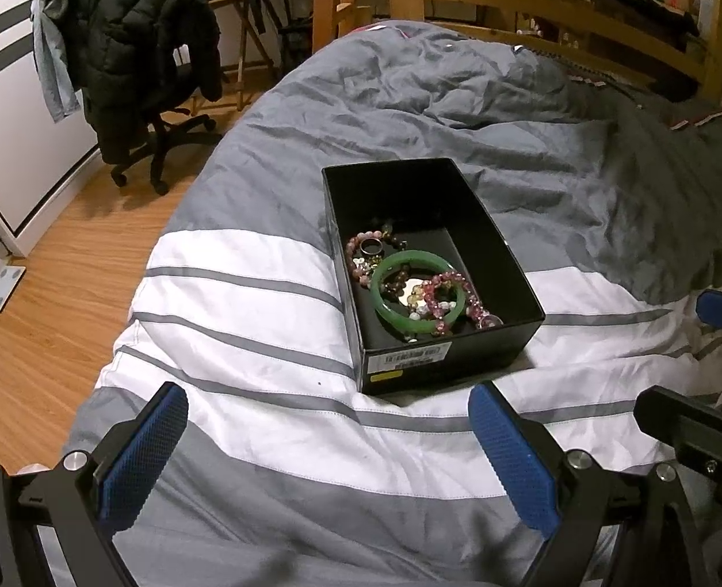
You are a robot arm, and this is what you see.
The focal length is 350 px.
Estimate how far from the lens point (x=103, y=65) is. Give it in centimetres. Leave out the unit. 75.1
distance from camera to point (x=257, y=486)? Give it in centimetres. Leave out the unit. 18.5
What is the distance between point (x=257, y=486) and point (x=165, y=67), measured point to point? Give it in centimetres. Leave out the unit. 131.8
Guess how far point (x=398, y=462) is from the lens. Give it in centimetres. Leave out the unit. 18.7
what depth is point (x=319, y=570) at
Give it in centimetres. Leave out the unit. 14.9
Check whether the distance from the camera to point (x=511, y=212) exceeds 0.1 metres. yes
